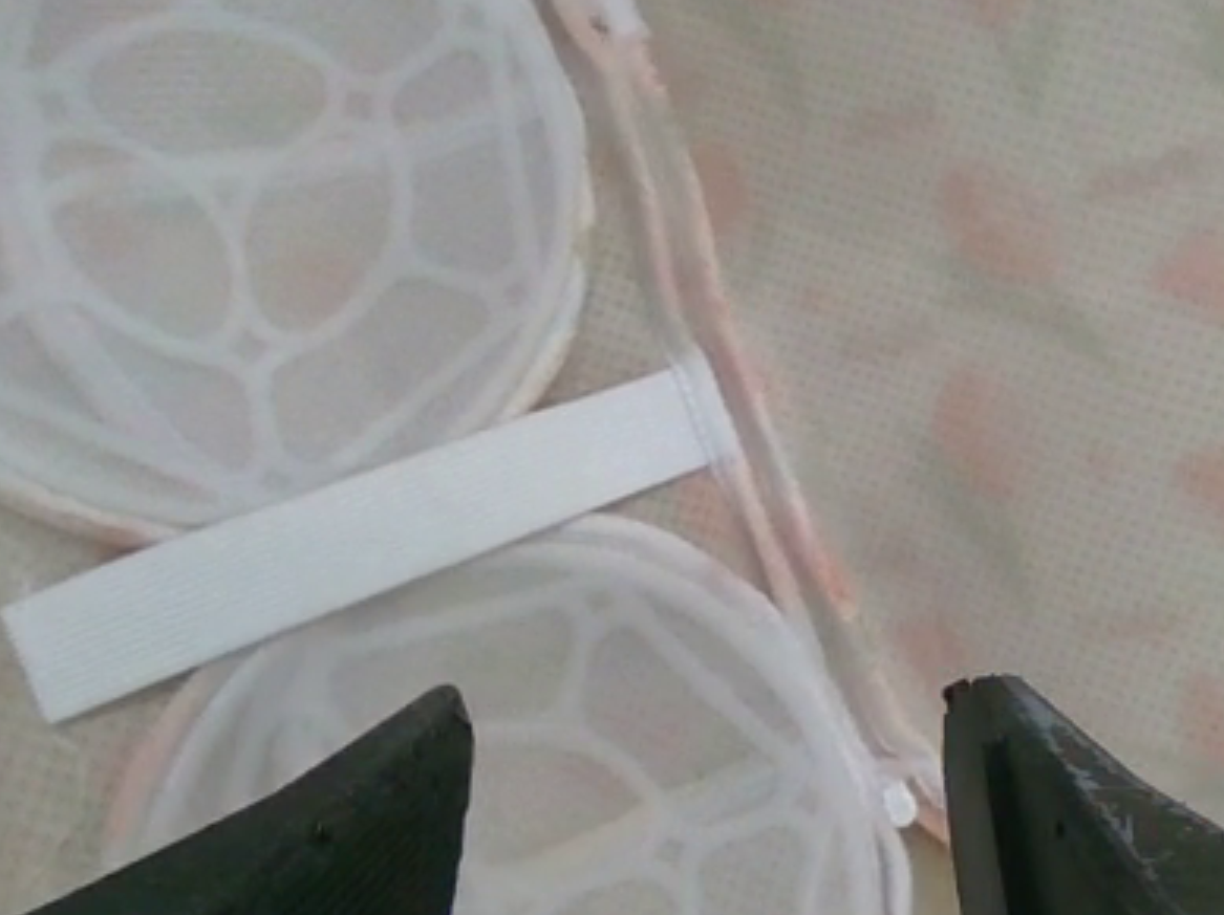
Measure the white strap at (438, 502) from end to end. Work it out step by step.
Actual size ≈ 15.2 cm
Edges: (22, 667), (715, 393)
Size in pixels = √((715 − 22)² + (667 − 393)²) = 745 px
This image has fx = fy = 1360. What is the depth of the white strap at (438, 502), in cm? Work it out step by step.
Distance from the camera = focal length × actual size ÷ size in pixels = 1360 × 15.2 ÷ 745 = 27.7 cm
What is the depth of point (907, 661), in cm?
31.7
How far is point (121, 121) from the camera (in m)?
0.27
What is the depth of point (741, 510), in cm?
31.7
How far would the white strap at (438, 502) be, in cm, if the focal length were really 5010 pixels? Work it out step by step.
Distance from the camera = focal length × actual size ÷ size in pixels = 5010 × 15.2 ÷ 745 = 102.2 cm
